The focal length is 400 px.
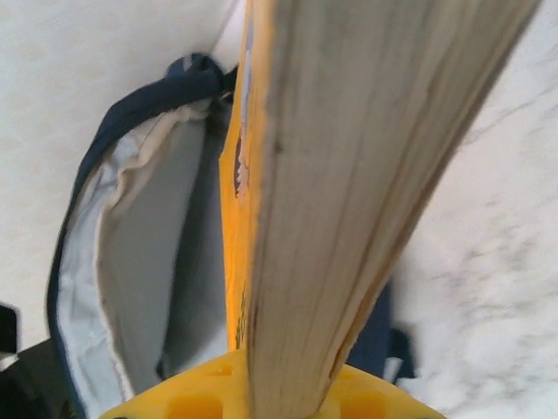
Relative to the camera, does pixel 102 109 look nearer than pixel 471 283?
No

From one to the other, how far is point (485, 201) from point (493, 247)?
1.23 inches

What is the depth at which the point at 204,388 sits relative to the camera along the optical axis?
72 mm

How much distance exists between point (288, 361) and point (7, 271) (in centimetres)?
72.8

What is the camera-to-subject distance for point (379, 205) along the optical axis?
5.2 centimetres

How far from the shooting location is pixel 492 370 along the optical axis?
0.847 ft

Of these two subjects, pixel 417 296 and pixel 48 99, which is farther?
pixel 48 99

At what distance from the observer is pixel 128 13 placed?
1.574 feet

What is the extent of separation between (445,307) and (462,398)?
0.061 metres

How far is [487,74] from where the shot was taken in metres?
0.048

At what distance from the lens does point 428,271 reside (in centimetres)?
29.6

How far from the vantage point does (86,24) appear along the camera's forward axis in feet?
1.525

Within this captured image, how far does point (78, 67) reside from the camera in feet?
1.610

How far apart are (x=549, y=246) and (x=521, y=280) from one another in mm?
26

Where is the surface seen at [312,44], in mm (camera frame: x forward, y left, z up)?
(43, -4, 17)

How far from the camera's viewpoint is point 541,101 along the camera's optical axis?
0.255 meters

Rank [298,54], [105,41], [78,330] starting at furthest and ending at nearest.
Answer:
[105,41] → [78,330] → [298,54]

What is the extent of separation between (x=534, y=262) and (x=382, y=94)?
0.834ft

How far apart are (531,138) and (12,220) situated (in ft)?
2.104

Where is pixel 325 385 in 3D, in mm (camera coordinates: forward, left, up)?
(63, -7, -28)

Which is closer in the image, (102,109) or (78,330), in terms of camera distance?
(78,330)

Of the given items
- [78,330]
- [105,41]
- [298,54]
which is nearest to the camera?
[298,54]

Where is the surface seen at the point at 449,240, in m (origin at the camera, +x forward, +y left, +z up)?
(0.287, -0.122, -0.022)
